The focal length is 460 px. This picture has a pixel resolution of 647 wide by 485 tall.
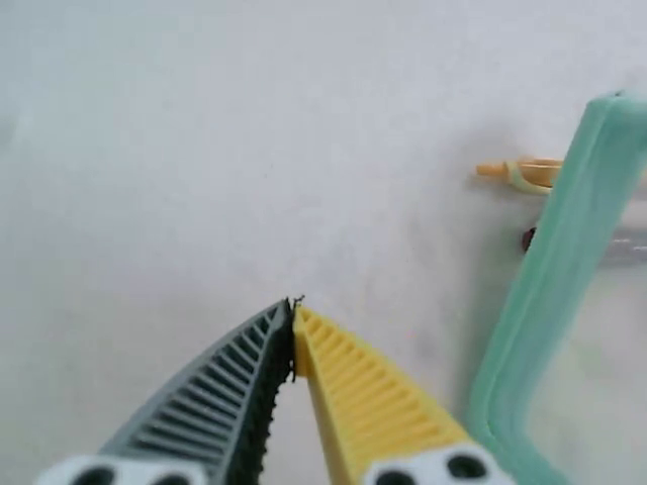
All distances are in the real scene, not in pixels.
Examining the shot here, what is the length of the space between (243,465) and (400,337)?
0.106 metres

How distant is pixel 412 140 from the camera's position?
0.200 metres

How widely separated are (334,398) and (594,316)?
0.414 ft

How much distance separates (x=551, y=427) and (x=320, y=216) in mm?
117

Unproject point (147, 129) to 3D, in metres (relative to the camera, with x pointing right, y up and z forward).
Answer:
(-0.082, 0.053, 0.213)

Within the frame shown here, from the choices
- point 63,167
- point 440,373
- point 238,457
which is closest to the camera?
point 238,457

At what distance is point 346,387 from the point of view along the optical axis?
0.329 feet

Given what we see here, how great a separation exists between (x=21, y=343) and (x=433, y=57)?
0.218 metres

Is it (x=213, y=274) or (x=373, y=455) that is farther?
(x=213, y=274)

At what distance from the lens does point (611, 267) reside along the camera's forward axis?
17.7cm

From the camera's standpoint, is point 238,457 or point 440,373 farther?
point 440,373

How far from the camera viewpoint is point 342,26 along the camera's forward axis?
0.220m

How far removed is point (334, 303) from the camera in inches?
7.19

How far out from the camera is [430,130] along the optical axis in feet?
0.657

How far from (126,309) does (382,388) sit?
0.130 metres

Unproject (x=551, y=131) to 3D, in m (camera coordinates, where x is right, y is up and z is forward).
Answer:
(0.097, 0.048, 0.195)

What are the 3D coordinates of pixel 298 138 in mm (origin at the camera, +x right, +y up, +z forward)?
(-11, 47, 205)

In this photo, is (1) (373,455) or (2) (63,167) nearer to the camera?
(1) (373,455)

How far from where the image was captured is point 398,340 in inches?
6.95

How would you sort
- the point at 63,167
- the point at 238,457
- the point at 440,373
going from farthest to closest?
the point at 63,167, the point at 440,373, the point at 238,457

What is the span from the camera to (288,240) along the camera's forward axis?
7.54 inches

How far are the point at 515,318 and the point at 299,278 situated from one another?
0.276 ft

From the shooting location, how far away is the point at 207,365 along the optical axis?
101mm
